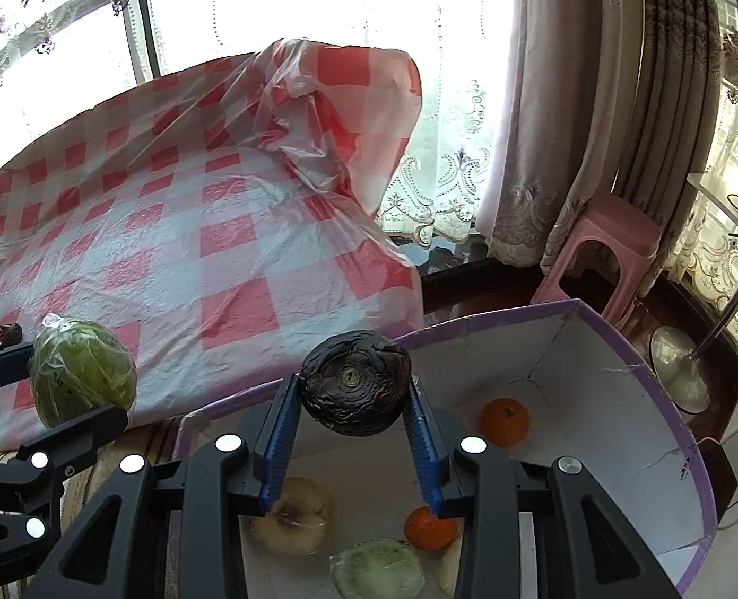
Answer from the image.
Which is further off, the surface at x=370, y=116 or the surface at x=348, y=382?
surface at x=370, y=116
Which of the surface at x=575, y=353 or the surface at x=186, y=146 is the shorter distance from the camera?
surface at x=575, y=353
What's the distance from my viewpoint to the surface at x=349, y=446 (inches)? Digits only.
10.3
